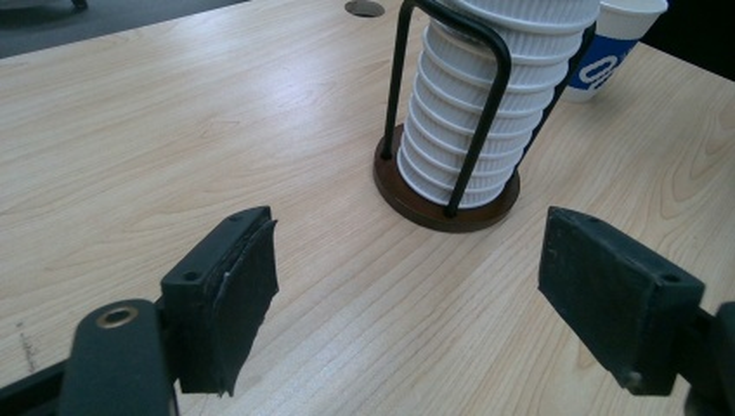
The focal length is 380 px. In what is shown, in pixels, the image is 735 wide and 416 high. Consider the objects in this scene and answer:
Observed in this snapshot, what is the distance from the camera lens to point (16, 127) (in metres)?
0.270

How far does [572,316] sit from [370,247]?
15.6cm

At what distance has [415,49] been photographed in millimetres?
401

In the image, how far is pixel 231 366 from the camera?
0.072m

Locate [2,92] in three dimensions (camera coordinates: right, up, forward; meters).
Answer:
(-0.286, 0.091, 0.293)

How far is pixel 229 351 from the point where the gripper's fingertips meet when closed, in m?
0.059

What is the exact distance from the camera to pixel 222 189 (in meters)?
0.254

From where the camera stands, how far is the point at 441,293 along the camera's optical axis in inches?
8.70

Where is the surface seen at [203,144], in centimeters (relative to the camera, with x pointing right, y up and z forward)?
(-12.2, 4.7, 27.9)

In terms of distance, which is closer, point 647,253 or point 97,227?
point 647,253

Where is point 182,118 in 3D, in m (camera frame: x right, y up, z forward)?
(-0.146, 0.071, 0.295)

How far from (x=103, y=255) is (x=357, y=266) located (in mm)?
146

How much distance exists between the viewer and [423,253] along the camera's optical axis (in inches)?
9.35

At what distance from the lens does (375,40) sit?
0.405m

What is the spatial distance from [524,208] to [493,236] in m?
0.040

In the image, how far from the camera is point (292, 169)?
272 mm

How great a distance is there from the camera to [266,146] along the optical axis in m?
0.284

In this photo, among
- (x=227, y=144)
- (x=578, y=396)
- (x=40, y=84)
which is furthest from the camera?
(x=40, y=84)

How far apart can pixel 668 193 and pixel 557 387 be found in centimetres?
20.7

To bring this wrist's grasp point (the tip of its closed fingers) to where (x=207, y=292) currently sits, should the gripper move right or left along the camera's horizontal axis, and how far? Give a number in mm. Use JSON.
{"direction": "left", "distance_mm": 37}

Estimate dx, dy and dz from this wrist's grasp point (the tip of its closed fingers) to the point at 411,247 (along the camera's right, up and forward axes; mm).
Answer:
(18, -17, 126)

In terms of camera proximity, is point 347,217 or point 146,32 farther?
point 146,32

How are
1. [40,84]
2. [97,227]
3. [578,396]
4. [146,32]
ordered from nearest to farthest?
[578,396] < [97,227] < [40,84] < [146,32]

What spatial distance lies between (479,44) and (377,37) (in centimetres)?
27.0

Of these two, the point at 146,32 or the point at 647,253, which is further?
the point at 146,32

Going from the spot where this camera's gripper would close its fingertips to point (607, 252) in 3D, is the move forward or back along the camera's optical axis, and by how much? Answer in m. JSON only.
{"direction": "back", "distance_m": 0.037}

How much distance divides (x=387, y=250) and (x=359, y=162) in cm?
8.0
